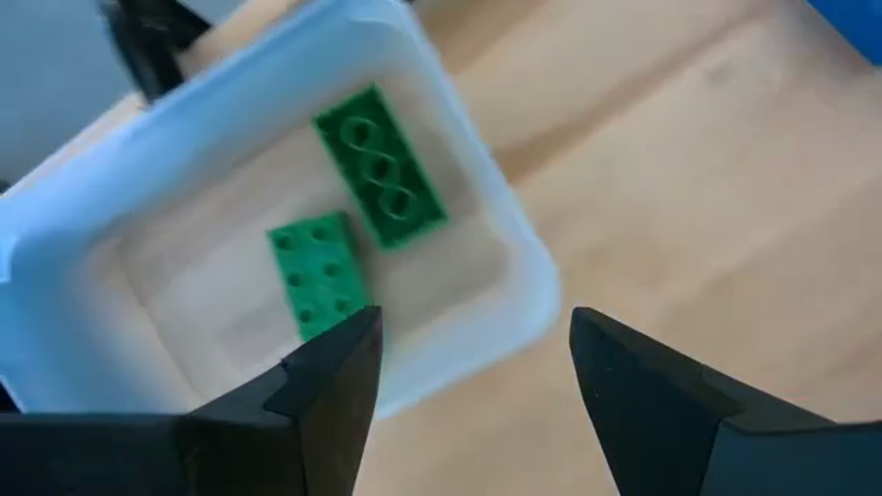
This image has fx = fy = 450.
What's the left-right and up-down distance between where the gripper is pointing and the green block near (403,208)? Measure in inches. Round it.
left 1, then up 0
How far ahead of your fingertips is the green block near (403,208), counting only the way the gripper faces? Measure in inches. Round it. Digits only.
4
